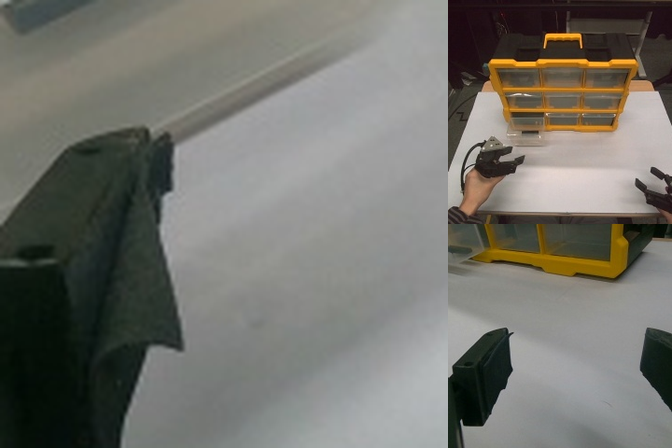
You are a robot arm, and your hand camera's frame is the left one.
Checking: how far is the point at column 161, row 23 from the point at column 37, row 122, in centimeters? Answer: 3.1 centimeters
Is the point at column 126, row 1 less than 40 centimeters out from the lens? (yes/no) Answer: Yes
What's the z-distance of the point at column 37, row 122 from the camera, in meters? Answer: 0.155 meters
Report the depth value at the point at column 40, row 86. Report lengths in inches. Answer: 5.8 inches
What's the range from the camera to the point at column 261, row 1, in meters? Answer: 0.164 meters
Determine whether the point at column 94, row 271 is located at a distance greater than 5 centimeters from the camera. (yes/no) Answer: Yes
